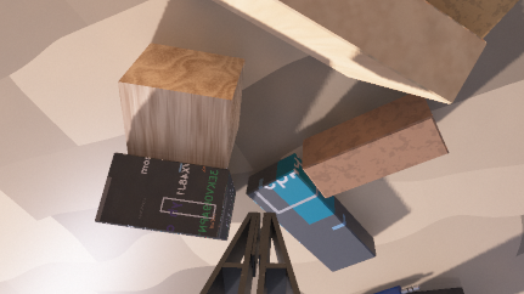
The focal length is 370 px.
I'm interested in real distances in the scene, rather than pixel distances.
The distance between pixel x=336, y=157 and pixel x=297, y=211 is 0.052 m.
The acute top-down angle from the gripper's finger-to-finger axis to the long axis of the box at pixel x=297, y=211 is 54 deg.
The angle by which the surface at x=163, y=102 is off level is 0 deg.
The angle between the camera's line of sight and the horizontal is 50 deg.
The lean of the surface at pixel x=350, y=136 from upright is 0 deg.
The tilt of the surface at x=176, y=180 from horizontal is 55 deg.
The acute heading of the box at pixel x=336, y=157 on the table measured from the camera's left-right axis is 34 deg.
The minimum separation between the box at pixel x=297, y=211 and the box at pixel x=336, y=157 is 0.007 m.
